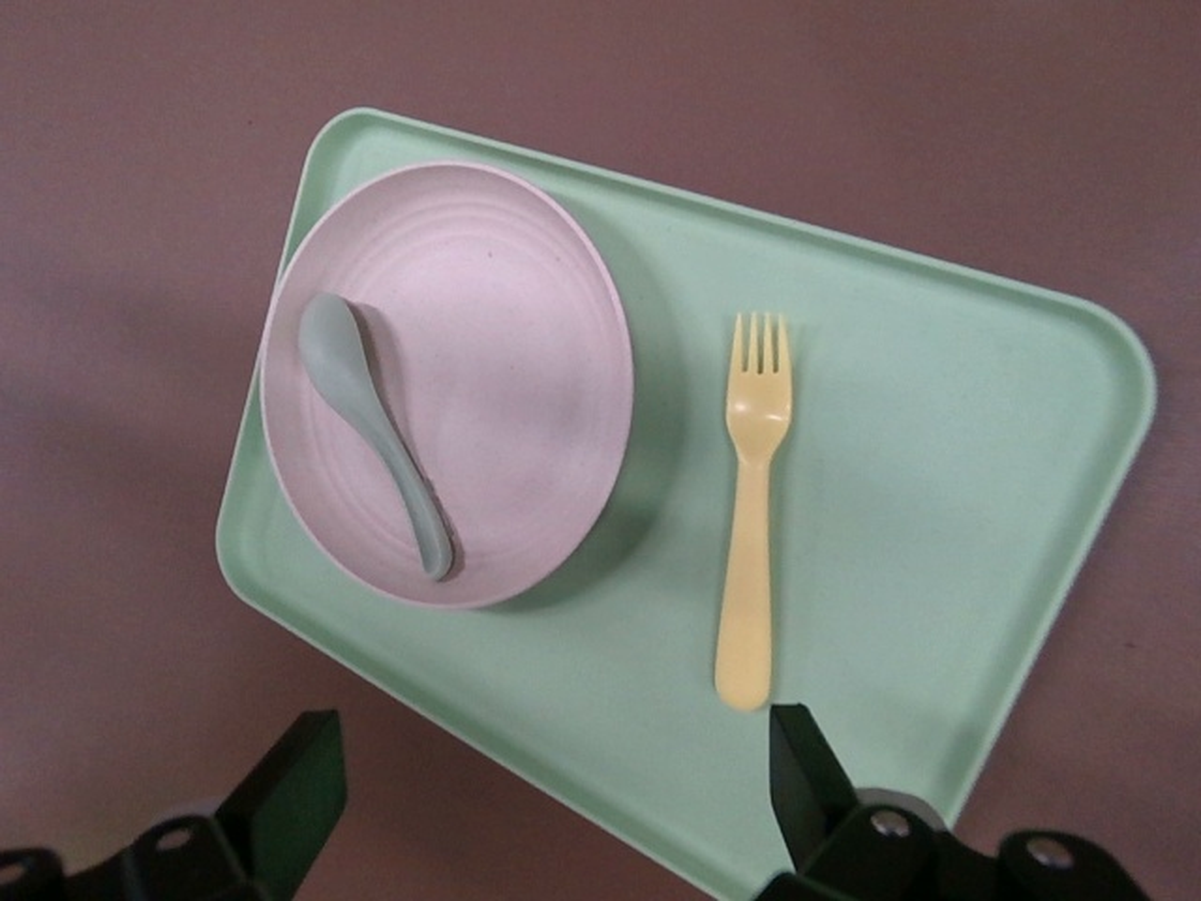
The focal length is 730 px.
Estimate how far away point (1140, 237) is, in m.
0.243
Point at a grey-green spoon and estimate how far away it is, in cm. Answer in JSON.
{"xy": [331, 342], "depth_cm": 35.2}
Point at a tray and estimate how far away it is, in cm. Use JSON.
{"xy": [972, 417], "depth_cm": 26.2}
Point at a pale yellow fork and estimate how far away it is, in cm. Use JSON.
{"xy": [757, 393], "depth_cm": 28.7}
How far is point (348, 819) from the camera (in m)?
0.389
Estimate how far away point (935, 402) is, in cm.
26.7
